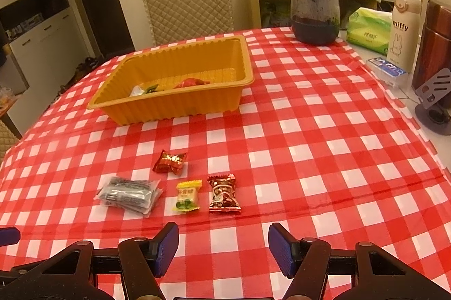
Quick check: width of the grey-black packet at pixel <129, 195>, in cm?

approximately 3.8 cm

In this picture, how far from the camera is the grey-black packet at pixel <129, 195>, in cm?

approximately 29.4 cm

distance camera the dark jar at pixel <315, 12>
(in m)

approximately 0.490 m

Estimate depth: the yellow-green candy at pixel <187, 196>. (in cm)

approximately 29.5 cm

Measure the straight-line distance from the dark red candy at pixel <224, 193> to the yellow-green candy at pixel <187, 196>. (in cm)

approximately 4.4 cm

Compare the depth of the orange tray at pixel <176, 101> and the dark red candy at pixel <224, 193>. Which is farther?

the orange tray

